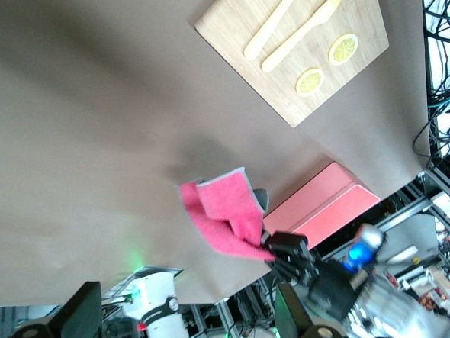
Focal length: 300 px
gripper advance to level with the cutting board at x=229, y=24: 28.9 cm.
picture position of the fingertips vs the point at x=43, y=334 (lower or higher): Higher.
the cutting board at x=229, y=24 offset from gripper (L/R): 4.0 cm to the right.
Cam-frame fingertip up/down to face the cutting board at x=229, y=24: Up.
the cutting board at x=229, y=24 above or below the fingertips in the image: Above.
